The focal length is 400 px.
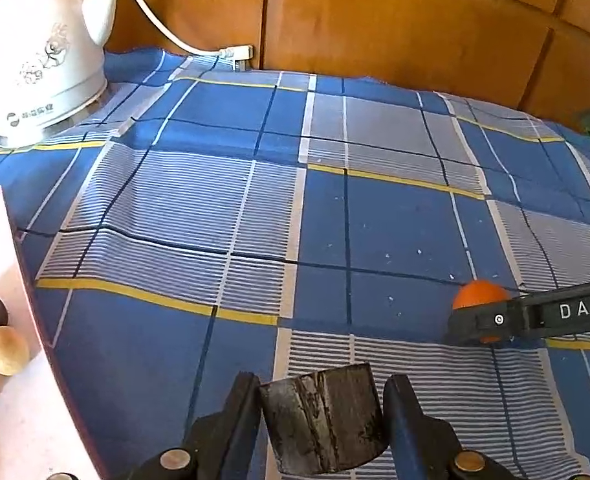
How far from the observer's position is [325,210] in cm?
29.7

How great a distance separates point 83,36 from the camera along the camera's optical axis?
1.066ft

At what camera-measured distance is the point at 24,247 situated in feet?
0.799

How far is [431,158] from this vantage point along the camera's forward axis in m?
0.366

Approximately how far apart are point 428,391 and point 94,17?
440 millimetres

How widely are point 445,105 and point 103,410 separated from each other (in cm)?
47.5

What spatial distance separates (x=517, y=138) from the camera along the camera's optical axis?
436mm

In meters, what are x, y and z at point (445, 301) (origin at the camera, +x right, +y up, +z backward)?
(0.098, -0.039, -0.246)

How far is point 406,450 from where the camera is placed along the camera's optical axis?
80 mm

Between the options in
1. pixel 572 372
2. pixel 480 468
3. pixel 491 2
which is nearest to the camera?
pixel 480 468

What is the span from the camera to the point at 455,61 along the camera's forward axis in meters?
0.479

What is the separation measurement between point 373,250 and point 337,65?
33.5 cm

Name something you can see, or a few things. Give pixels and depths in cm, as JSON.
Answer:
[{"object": "pale pink tray", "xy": [20, 437], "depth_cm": 15.0}, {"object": "white ceramic kettle", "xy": [33, 71], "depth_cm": 29.8}, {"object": "blue plaid tablecloth", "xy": [389, 230], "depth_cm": 28.9}, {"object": "dark chunk", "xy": [322, 425], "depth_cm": 9.6}]

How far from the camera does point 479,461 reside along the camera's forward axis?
2.69 inches

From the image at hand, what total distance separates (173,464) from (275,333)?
0.475 ft

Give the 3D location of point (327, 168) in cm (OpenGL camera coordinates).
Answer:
(2.7, 6.1, -33.5)

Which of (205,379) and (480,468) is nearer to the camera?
(480,468)

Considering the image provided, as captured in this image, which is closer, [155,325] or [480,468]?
[480,468]
